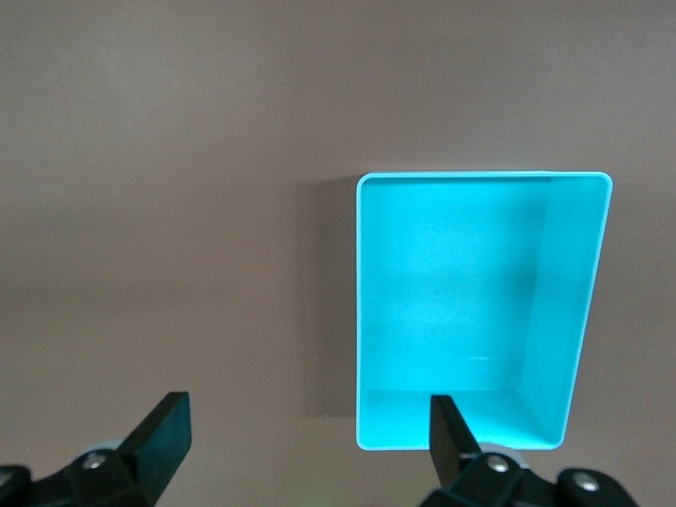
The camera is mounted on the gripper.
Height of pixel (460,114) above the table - 0 mm
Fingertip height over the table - 352 mm
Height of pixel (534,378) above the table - 32 mm
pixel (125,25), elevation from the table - 0 mm
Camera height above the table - 492 mm
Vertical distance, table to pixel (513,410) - 37 mm
